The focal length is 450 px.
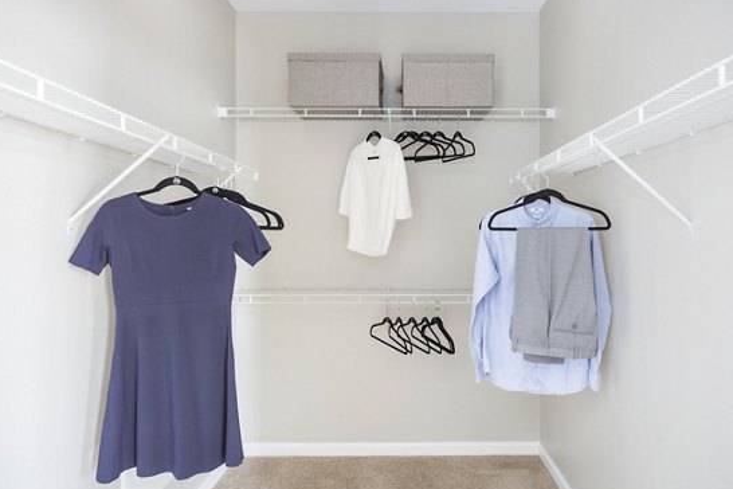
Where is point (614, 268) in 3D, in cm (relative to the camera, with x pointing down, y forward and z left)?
(9, 177, -98)

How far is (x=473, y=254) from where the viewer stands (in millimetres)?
2725

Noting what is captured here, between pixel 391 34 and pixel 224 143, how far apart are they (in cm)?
119

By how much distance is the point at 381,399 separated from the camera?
8.99ft

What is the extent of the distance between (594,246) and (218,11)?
2.26m

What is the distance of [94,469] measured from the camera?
1.48 meters

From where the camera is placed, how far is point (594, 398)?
196 cm

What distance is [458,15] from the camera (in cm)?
271

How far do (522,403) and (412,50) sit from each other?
7.29 ft

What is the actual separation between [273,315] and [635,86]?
216cm

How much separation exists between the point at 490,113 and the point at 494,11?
2.05ft

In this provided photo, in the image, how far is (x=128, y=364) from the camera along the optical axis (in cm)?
145

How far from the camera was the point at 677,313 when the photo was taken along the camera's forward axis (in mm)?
1371

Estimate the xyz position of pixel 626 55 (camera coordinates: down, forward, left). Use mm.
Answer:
(-692, 1642, -954)

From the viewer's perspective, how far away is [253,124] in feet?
9.05

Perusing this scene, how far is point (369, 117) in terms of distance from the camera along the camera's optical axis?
2.62 meters

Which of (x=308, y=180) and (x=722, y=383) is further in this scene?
(x=308, y=180)

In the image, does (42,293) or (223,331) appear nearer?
(42,293)

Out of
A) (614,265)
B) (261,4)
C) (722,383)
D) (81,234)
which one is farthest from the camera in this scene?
(261,4)

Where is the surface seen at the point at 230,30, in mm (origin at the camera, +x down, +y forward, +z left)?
(-1262, 2671, 802)

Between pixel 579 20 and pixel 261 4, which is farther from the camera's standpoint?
pixel 261 4

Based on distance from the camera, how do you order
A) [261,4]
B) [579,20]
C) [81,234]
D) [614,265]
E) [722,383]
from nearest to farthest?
[722,383] → [81,234] → [614,265] → [579,20] → [261,4]

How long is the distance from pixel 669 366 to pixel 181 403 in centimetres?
157
